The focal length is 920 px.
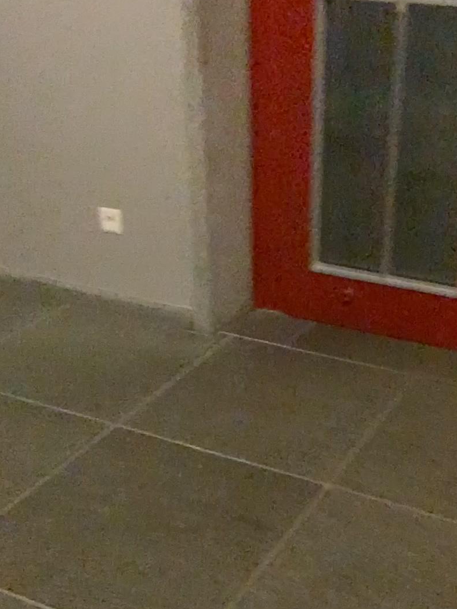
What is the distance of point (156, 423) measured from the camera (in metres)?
2.66

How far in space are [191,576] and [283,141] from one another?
1.60 meters

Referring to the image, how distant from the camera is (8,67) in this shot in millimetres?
3245

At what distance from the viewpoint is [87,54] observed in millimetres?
3065

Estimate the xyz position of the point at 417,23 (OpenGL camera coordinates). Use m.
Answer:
(0.56, 0.82, -2.75)

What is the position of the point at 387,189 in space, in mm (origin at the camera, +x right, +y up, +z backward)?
(517, 374, -3008)

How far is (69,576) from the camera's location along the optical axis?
6.74 ft

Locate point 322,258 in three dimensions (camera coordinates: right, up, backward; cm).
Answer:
(33, 16, -322)

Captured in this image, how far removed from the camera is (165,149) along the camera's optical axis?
305 cm

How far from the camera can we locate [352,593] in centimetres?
198

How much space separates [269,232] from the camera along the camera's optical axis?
10.7 ft

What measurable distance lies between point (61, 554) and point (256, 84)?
167 cm

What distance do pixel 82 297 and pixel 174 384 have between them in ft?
2.45

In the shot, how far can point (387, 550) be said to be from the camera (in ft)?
6.92

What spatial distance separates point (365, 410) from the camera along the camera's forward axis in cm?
270

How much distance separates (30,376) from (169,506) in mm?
868
